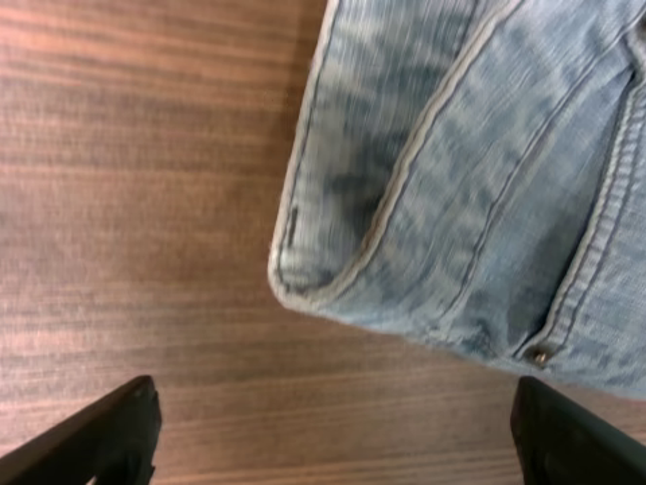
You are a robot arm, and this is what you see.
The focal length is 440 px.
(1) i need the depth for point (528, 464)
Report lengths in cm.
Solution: 8.7cm
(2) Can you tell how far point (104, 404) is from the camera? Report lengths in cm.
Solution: 7.8cm
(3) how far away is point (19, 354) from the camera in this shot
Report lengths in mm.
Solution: 120mm
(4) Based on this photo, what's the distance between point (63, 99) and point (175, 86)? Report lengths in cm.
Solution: 2.5cm
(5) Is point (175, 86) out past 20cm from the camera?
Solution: No
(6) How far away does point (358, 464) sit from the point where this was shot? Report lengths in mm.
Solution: 164mm
